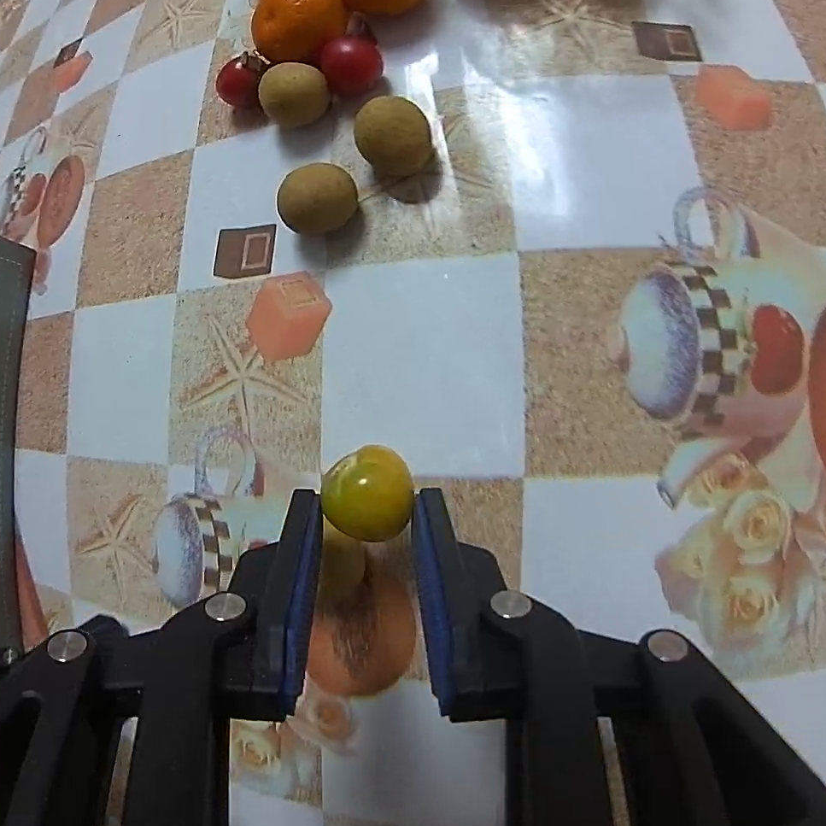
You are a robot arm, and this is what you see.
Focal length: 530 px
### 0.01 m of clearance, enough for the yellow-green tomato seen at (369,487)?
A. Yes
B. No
B

